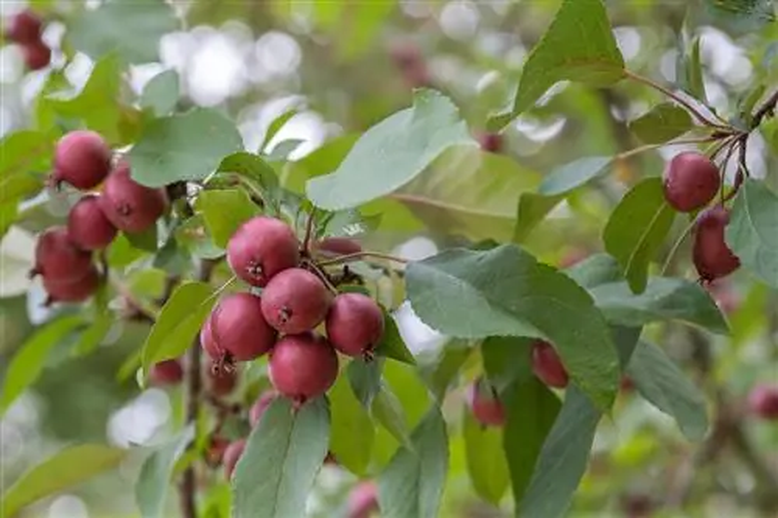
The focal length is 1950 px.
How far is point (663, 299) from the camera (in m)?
0.618
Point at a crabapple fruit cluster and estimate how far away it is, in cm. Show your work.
Position in the image: (91, 215)
Opposite edges: (61, 301), (108, 145)
Size in pixels = sqrt((108 - 61)^2 + (301 - 145)^2) = 163 px
Real size ≈ 5.2 cm
Depth = focal length * real size / size in pixels = 1950 * 5.2 / 163 = 62.2 cm
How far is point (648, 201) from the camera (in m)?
0.604
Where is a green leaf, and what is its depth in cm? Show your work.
Position in the image: (517, 308)
Opposite edges: (411, 263), (615, 355)
Size in pixels = sqrt((615 - 411)^2 + (355 - 263)^2) = 224 px
Real size ≈ 6.4 cm
Depth = focal length * real size / size in pixels = 1950 * 6.4 / 224 = 55.7 cm
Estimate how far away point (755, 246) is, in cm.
55.6
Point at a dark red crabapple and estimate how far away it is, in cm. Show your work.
Position in the image: (713, 245)
Opposite edges: (711, 207), (714, 279)
Size in pixels = sqrt((714 - 711)^2 + (279 - 207)^2) = 72 px
Real size ≈ 2.1 cm
Depth = focal length * real size / size in pixels = 1950 * 2.1 / 72 = 56.9 cm
